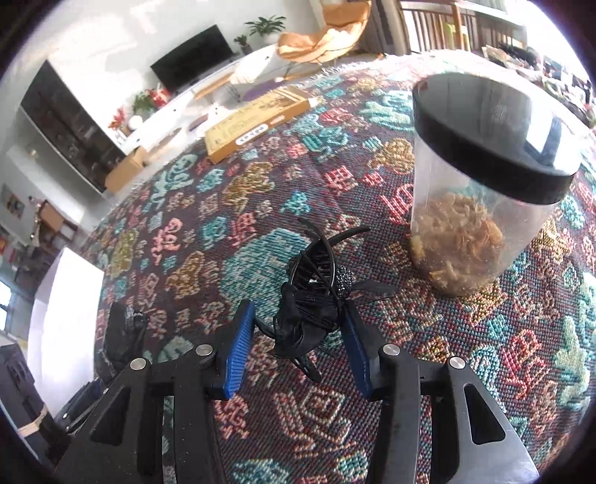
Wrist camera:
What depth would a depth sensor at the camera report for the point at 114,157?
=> ~214.7 cm
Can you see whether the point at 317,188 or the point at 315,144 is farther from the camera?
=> The point at 315,144
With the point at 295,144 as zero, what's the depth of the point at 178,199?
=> ~4.7 cm
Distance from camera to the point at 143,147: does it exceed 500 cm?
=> No
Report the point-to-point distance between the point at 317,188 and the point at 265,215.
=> ~6.1 cm
